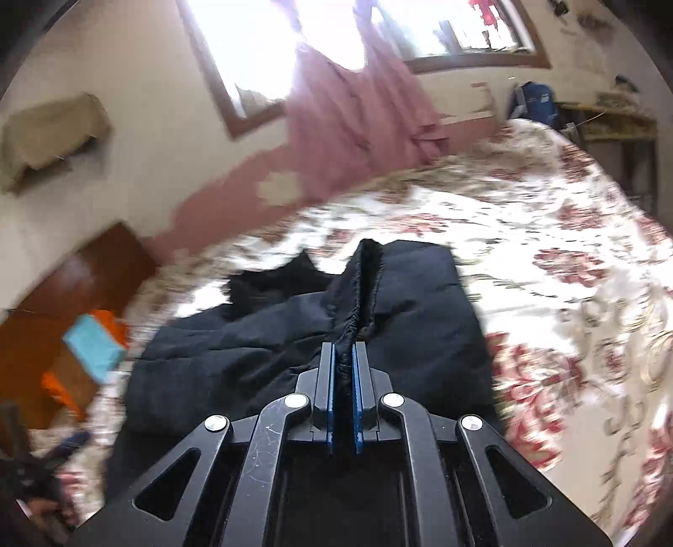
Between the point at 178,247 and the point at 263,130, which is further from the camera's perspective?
the point at 178,247

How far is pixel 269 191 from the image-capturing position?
118.9cm

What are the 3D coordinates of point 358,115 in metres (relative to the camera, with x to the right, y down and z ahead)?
(0.085, -0.713, 0.922)

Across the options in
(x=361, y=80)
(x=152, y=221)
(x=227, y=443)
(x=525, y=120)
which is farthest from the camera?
(x=152, y=221)

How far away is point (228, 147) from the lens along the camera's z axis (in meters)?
1.06

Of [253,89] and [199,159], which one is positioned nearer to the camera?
[253,89]

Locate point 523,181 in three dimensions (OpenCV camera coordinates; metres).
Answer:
(0.549, -0.305, 0.574)

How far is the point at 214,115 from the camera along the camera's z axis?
0.96m

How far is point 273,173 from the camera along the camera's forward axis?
3.746ft

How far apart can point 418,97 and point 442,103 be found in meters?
0.14

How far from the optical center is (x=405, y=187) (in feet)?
2.52

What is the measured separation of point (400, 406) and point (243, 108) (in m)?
1.33

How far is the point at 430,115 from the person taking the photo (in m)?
0.88

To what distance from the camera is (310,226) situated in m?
0.81

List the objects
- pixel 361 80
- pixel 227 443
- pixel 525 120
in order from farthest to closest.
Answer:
pixel 361 80, pixel 525 120, pixel 227 443

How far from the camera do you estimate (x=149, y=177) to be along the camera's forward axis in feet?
3.60

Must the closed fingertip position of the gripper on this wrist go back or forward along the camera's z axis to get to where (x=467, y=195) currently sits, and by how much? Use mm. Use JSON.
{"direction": "forward", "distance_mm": 465}

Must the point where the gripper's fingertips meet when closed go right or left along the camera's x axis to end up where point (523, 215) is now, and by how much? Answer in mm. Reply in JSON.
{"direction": "right", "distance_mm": 405}

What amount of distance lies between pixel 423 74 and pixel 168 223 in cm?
157.3

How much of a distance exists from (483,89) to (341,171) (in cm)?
84.8

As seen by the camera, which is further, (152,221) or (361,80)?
(152,221)

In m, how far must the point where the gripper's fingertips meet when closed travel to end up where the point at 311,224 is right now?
0.73

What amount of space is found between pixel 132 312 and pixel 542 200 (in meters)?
1.62

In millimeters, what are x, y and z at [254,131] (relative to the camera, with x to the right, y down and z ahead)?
(-400, -728, 1026)

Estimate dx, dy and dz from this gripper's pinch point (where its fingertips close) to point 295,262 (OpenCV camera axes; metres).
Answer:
(-0.069, -0.071, 0.283)

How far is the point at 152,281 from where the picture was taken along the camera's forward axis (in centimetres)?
114.0

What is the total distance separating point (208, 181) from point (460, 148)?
1256mm
